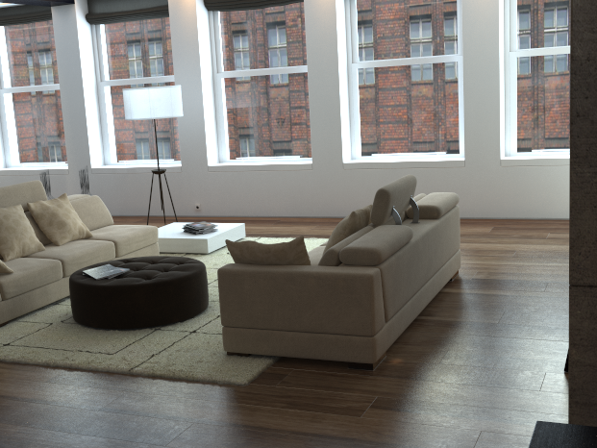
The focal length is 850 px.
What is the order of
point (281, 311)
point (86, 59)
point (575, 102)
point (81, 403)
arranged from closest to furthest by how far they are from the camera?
point (575, 102)
point (81, 403)
point (281, 311)
point (86, 59)

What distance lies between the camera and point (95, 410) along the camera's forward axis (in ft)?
15.1

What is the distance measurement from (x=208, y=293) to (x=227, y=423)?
7.40 ft

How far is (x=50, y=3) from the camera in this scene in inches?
436

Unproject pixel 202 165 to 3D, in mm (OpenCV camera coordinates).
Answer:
(-1256, -758, 11075)

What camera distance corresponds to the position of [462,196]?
391 inches

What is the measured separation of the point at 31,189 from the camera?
7661 millimetres

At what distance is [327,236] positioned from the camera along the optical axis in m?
9.36

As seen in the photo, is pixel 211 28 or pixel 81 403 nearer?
pixel 81 403

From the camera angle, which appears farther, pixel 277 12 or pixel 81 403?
pixel 277 12

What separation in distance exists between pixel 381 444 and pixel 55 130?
9.42 meters

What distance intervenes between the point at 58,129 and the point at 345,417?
9021 millimetres

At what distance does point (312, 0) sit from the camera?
10155 millimetres

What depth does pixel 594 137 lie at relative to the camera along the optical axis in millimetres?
2617

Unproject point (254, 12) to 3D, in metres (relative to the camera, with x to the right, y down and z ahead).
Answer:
(-0.56, -2.68, 10.84)

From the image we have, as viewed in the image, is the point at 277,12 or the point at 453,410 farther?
the point at 277,12

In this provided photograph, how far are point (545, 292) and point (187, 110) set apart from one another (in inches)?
231

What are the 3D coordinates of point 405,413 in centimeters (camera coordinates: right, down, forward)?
(54, 97, 437)

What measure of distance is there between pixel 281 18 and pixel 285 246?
20.2 ft

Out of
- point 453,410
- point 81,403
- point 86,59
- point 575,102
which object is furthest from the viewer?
point 86,59

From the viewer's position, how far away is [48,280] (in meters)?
6.76

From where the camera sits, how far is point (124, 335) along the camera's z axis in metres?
5.93

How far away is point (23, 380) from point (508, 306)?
3410mm
